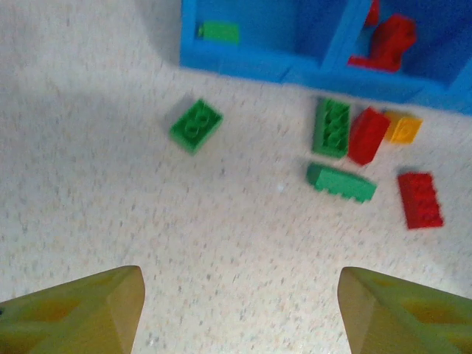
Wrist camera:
### On a mirror-reversed display of this view, which side of the green lego @ column 200, row 121 would the green brick @ column 333, row 123 show up on, right or left? Format: JSON
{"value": "left"}

### Looking through the camera, which side of the green brick @ column 333, row 123 does the green lego @ column 200, row 121 not sit on, left or right? Format: JSON
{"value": "right"}

